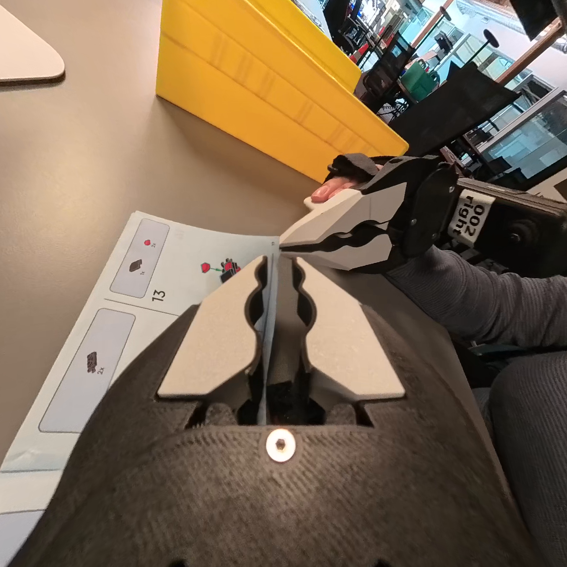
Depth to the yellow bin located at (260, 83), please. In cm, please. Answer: approximately 22.6 cm
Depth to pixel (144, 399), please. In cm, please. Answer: approximately 6.2 cm
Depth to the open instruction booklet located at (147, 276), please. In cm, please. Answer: approximately 14.2 cm
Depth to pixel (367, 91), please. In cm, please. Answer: approximately 402.5 cm
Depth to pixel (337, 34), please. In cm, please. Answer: approximately 388.0 cm
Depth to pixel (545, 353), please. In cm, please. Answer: approximately 30.8 cm
